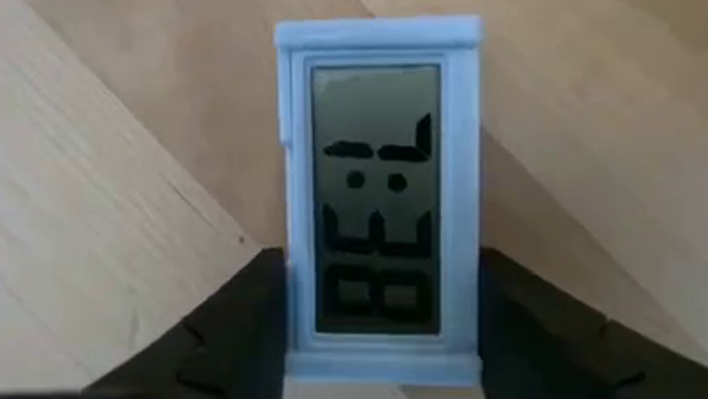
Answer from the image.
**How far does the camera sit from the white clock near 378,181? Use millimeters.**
90 millimetres

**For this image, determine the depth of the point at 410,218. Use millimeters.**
90 millimetres

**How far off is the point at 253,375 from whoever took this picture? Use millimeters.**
72 millimetres

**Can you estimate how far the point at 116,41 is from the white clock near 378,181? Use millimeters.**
57 millimetres

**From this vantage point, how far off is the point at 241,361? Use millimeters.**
67 millimetres

